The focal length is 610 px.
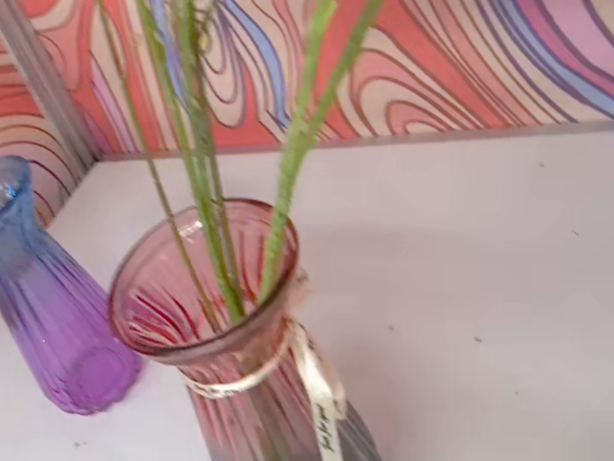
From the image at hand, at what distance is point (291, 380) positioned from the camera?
1.043 ft

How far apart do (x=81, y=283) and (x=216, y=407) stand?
22.6 centimetres

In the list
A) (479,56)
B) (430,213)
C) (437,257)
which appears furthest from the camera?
(479,56)

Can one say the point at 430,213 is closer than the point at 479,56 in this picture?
Yes

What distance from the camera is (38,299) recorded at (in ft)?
1.496

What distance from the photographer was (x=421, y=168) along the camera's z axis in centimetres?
66.0

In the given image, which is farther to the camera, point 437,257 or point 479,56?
point 479,56

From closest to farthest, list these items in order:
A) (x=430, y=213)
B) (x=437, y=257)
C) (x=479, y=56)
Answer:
1. (x=437, y=257)
2. (x=430, y=213)
3. (x=479, y=56)

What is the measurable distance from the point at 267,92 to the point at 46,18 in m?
0.323

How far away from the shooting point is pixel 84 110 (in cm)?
87.2

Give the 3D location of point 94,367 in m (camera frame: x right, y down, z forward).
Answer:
(-0.187, 0.115, 0.510)

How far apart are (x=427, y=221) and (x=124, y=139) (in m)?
0.479

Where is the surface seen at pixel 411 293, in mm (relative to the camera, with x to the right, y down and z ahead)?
(75, 50, 546)

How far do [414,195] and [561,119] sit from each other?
0.145m

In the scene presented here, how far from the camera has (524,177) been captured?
24.10 inches

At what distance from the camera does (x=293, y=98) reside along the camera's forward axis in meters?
0.754

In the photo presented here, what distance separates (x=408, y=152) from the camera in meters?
0.681

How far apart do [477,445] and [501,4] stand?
1.196 feet

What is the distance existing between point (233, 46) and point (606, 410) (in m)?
0.495

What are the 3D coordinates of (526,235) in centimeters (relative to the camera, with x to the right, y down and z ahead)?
(15.7, 0.7, 56.2)

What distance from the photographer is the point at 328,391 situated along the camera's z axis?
314mm

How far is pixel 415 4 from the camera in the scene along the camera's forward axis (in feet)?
2.122
